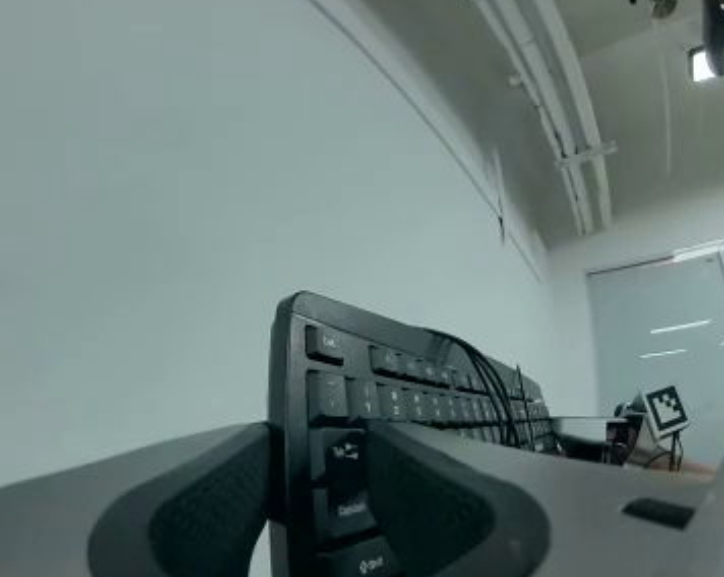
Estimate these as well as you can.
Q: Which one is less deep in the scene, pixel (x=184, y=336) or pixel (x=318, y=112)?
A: pixel (x=184, y=336)
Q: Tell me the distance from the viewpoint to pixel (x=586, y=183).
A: approx. 199 cm
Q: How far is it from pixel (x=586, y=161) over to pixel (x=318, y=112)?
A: approx. 211 cm
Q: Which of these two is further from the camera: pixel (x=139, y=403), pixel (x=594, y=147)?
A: pixel (x=594, y=147)
